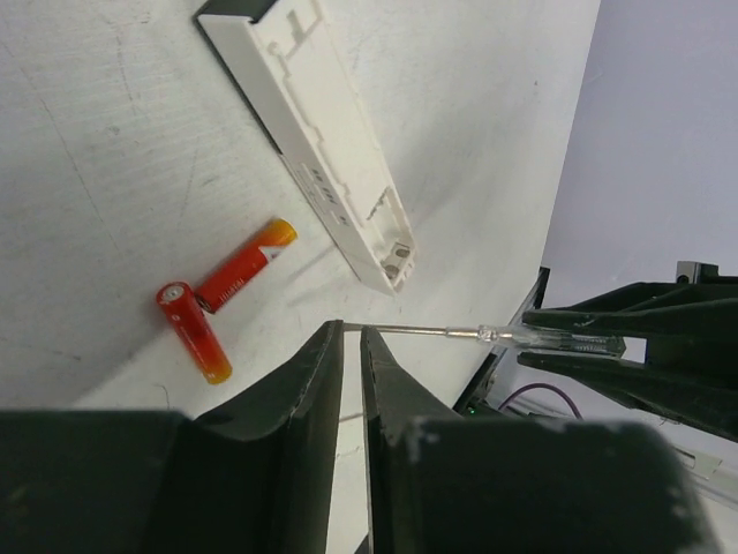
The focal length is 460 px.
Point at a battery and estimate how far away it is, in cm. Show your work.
Location: (272, 239)
Edge pixels: (201, 304), (289, 224)
Size in pixels = sqrt((289 - 201)^2 + (304 - 224)^2) = 119 px
Physical size: about 4.4 cm
Distance from the camera = focal length * physical size / size in pixels = 460 * 4.4 / 119 = 17.0 cm
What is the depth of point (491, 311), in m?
0.51
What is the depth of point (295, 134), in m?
0.14
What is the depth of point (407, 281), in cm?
29.4
